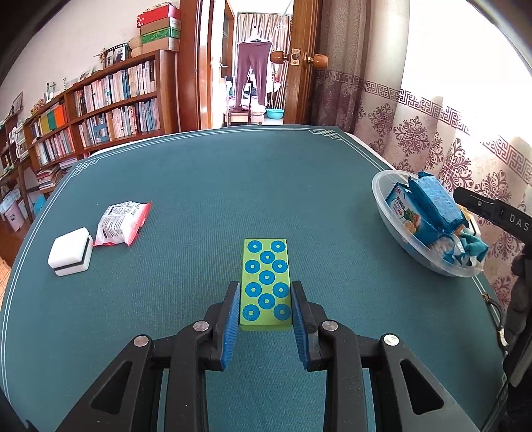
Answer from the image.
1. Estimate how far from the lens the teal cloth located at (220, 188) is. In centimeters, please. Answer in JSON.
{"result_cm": 27.8}
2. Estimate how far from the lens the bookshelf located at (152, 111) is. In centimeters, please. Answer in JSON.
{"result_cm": 91.8}
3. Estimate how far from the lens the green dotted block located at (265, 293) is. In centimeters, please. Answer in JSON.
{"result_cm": 11.4}
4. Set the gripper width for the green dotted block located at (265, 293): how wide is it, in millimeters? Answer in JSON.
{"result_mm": 28}
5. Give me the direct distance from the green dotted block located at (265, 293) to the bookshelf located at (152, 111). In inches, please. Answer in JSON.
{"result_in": 51.2}
